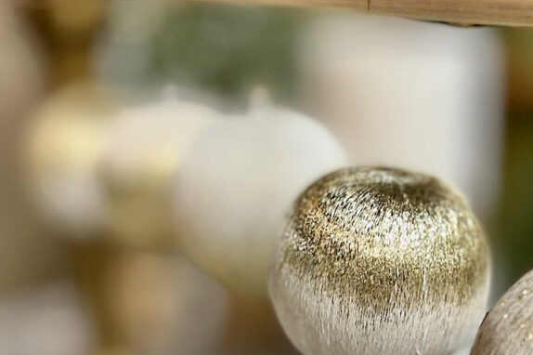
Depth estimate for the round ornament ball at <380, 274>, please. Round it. 14 inches
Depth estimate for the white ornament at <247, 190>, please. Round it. 16 inches
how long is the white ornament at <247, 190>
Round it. 2 inches
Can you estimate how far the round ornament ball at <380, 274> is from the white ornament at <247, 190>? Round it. 3 inches
